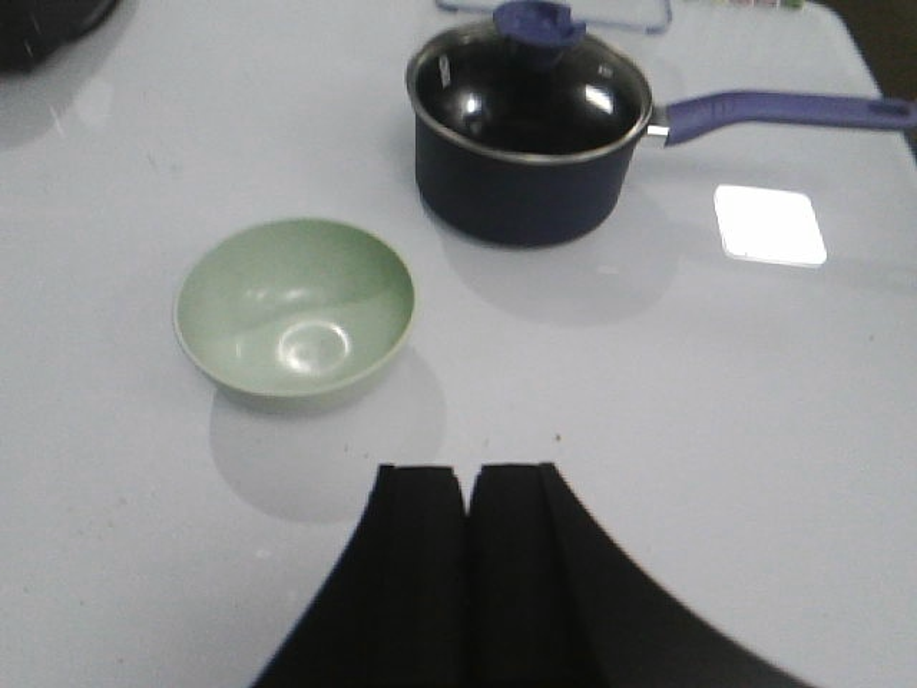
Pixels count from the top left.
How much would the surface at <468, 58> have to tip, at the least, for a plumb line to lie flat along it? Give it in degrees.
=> 76°
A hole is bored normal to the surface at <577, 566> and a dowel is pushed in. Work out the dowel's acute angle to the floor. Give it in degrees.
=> 56°
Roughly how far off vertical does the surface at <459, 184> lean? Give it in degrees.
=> 7°
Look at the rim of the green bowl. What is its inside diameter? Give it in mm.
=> 129 millimetres
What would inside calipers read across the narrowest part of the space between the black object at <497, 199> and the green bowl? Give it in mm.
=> 76 millimetres
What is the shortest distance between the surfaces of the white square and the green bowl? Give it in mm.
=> 253 millimetres
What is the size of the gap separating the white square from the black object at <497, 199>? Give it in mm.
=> 91 millimetres
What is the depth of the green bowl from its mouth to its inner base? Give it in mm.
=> 51 millimetres
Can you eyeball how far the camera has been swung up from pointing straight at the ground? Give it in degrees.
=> 38°
